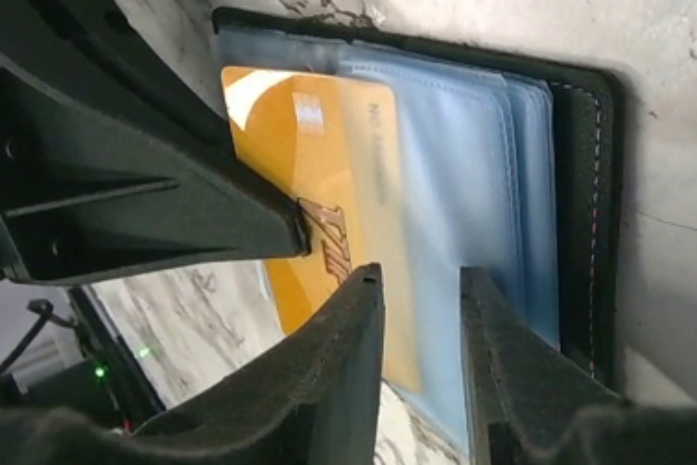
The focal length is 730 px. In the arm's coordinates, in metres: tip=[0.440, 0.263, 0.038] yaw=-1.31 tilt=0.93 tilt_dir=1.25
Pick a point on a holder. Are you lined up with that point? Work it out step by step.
Holder: pixel (482, 200)
Going straight down, the gripper lands at: (462, 261)
Gap right in the picture ≈ 0.007 m
Gap up in the picture ≈ 0.017 m
Picture right, in the arm's axes = (cos(yaw), sin(yaw)) = (cos(-1.31), sin(-1.31)) = (0.258, -0.966)
Picture up, in the arm's axes = (-sin(yaw), cos(yaw)) = (0.966, 0.258)
Move = gap right × picture right + gap up × picture up = 0.007 × (0.258, -0.966) + 0.017 × (0.966, 0.258) = (0.018, -0.002) m
Target = tip + move = (0.440, 0.263) + (0.018, -0.002) = (0.458, 0.261) m
Distance to move = √(0.018² + (-0.002)²) = 0.018 m
Lined up (within 0.02 m)? 0.018 < 0.02, so yes
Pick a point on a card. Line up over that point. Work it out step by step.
Card: pixel (297, 163)
Going straight down, the gripper lands at: (462, 261)
Gap right in the picture ≈ -0.054 m
Gap up in the picture ≈ 0.009 m
Picture right, in the arm's axes = (cos(yaw), sin(yaw)) = (cos(-1.31), sin(-1.31)) = (0.258, -0.966)
Picture up, in the arm's axes = (-sin(yaw), cos(yaw)) = (0.966, 0.258)
Move = gap right × picture right + gap up × picture up = -0.054 × (0.258, -0.966) + 0.009 × (0.966, 0.258) = (-0.005, 0.054) m
Target = tip + move = (0.440, 0.263) + (-0.005, 0.054) = (0.435, 0.317) m
Distance to move = √((-0.005)² + 0.054²) = 0.054 m
Already lined up (within 0.02 m)? 0.054 ≥ 0.02, so no
